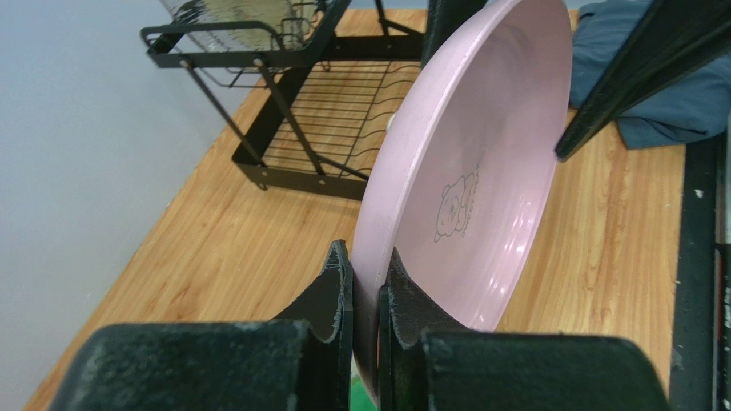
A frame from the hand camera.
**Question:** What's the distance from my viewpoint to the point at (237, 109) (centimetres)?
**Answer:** 71.1 centimetres.

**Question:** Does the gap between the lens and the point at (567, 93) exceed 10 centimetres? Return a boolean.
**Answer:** True

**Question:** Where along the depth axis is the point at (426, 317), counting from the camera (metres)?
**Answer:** 0.078 metres.

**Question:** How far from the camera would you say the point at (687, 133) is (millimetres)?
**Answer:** 442 millimetres.

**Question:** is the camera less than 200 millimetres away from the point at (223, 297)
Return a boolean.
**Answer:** False

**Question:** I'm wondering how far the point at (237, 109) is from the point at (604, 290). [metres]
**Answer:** 0.658 metres.

